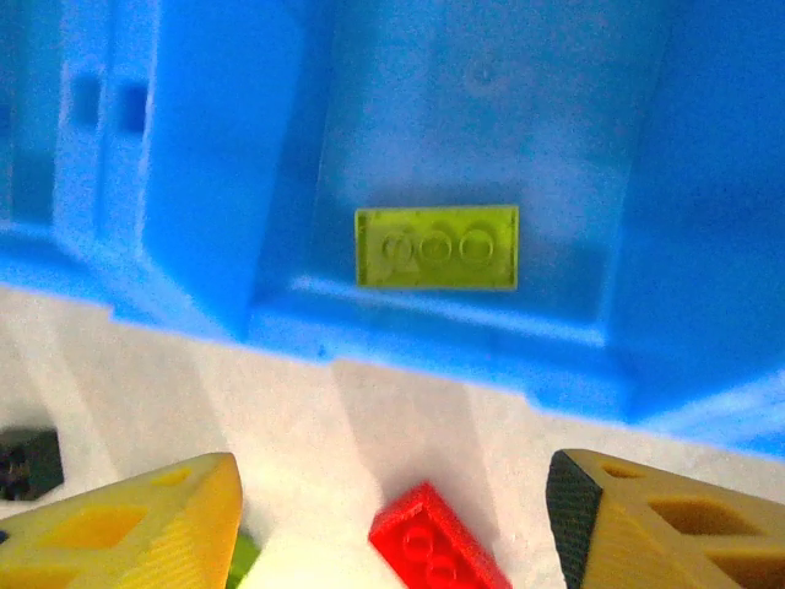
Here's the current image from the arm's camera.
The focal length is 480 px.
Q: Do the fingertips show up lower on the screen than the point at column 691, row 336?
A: Yes.
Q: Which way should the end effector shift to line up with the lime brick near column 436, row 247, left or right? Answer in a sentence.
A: To grasp the lime brick near column 436, row 247, the jaws have to slide right.
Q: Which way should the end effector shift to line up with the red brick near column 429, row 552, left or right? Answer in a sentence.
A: To grasp the red brick near column 429, row 552, the jaws have to slide right.
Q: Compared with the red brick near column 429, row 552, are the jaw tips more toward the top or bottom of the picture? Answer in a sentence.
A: The jaw tips are closer to the top edge than the red brick near column 429, row 552.
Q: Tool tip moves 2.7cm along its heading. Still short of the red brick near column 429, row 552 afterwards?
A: Yes.
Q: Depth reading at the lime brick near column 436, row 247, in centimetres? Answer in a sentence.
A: The lime brick near column 436, row 247 has a depth from the camera of 19.4cm.
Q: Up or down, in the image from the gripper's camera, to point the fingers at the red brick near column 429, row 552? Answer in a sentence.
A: In the camera picture, the vertical way to aim at the red brick near column 429, row 552 is down.
